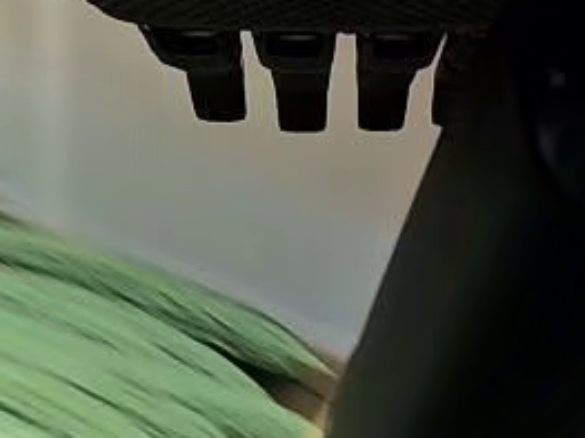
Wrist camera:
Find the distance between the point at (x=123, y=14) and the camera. The point at (x=123, y=14) sits about 9.0 cm away.
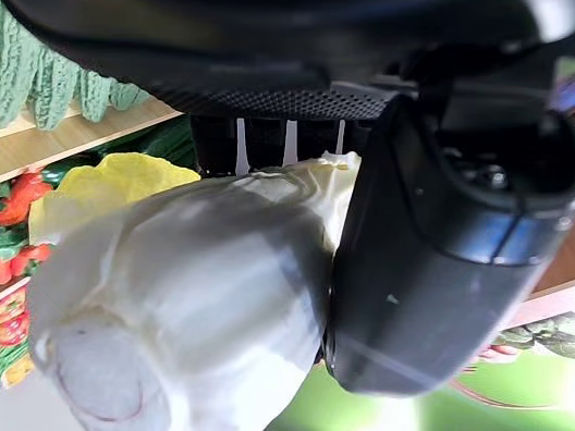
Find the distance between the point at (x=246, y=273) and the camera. The point at (x=246, y=273) sits about 6.9 cm away.
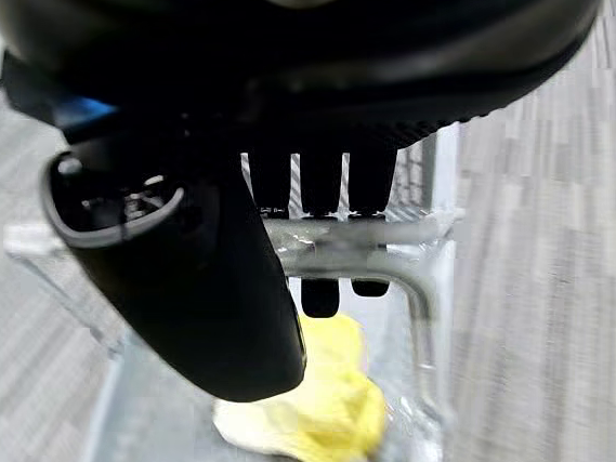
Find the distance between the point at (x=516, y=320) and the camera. The point at (x=516, y=320) sits about 61.6 cm away.
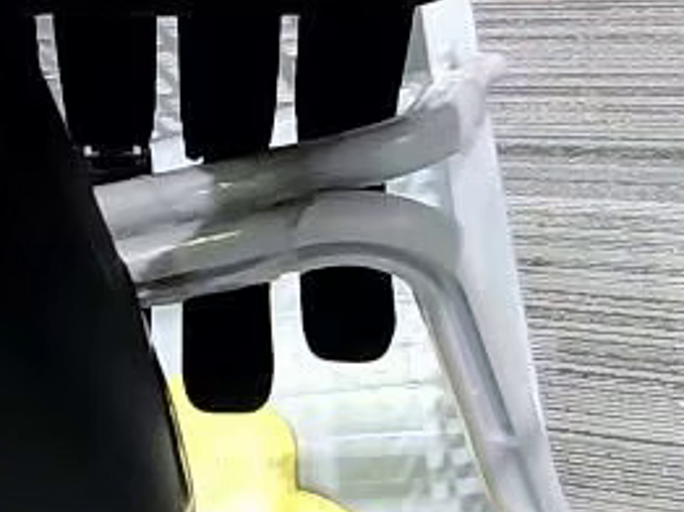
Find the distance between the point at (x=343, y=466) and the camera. The point at (x=343, y=466) sits about 46.1 cm away.
